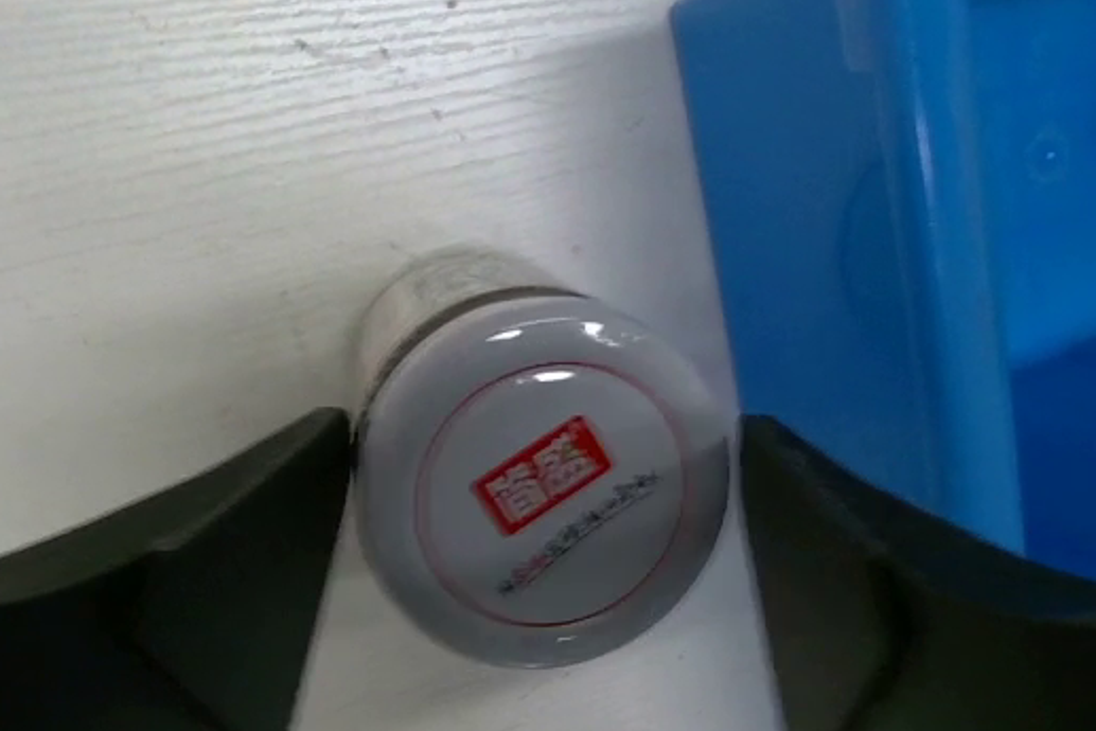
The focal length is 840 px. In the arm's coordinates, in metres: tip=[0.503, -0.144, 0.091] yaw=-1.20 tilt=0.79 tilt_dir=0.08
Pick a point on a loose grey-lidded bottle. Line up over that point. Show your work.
Loose grey-lidded bottle: at (541, 496)
Where the gripper would land: (541, 432)
Gap right in the image: about -0.004 m
Gap up in the image: about -0.006 m
Image right, in the arm's axes = (cos(yaw), sin(yaw)) = (cos(-1.20), sin(-1.20)) = (0.362, -0.932)
Image up, in the arm's axes = (-sin(yaw), cos(yaw)) = (0.932, 0.362)
Move = gap right * image right + gap up * image up = -0.004 * (0.362, -0.932) + (-0.006) * (0.932, 0.362) = (-0.007, 0.002) m
Goal = tip + move = (0.503, -0.144) + (-0.007, 0.002) = (0.496, -0.142) m
Length of the move = sqrt((-0.007)^2 + 0.002^2) = 0.007 m
Lined up before moving (within 0.02 m)? 0.007 < 0.02, so yes
